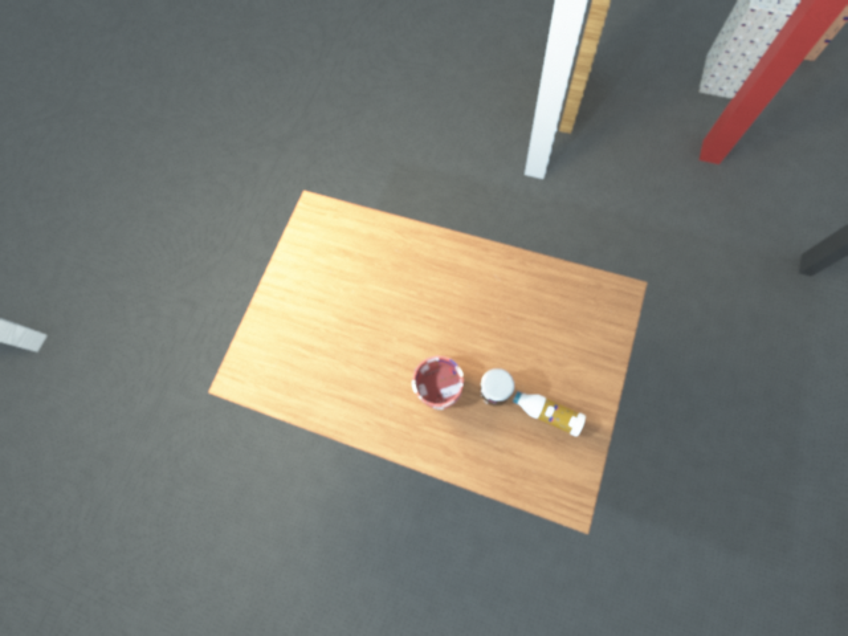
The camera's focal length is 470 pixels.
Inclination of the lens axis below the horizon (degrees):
71
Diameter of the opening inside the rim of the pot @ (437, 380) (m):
0.113
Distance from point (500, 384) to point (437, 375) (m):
0.190
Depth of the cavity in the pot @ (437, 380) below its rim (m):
0.082
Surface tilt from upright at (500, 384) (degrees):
90
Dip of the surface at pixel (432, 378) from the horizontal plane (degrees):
1
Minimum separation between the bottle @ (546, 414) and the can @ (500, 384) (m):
0.010
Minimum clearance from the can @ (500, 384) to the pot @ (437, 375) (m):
0.045
